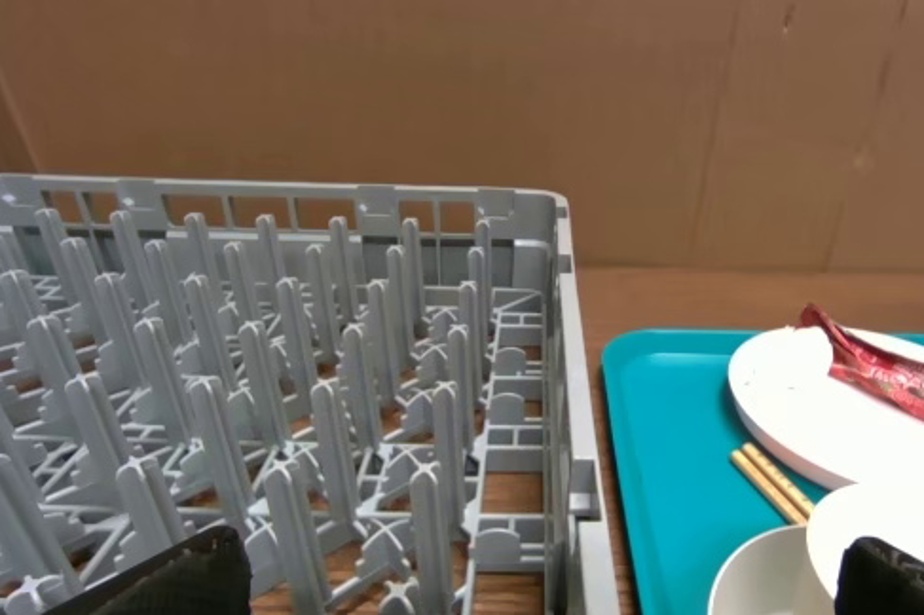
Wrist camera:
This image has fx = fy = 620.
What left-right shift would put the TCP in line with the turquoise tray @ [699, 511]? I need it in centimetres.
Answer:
8 cm right to line up with the turquoise tray @ [699, 511].
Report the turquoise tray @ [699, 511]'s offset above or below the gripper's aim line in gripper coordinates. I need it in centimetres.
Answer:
In the gripper frame, the vertical correction needed to align with the turquoise tray @ [699, 511] is 15 cm down.
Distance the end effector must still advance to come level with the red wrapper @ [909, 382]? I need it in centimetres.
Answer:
Still 29 cm.
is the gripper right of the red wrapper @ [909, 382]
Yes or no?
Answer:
no
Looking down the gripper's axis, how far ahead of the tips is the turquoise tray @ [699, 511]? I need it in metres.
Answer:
The turquoise tray @ [699, 511] is 0.18 m ahead.
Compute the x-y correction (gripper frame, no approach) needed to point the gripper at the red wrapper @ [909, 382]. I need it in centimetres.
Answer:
To line the gripper up with the red wrapper @ [909, 382] in its own frame, it should move 24 cm right and 13 cm down.
